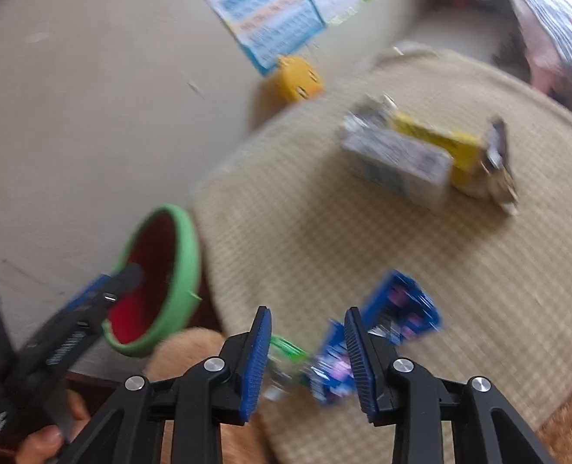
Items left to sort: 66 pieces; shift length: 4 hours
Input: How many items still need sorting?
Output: 66 pieces
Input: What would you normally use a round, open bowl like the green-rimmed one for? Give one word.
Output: Holding
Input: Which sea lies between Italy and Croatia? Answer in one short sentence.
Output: The Adriatic Sea lies between Italy and Croatia.
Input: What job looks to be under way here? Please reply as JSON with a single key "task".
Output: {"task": "picking up scattered wrappers and small items"}
Input: Checking: how far is the blue wrapper at (397, 309) from my camera right now? Measure in meters. Just the number.
Output: 0.186
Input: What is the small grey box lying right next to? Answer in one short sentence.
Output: The grey box is next to a yellow item and some crumpled silvery material.
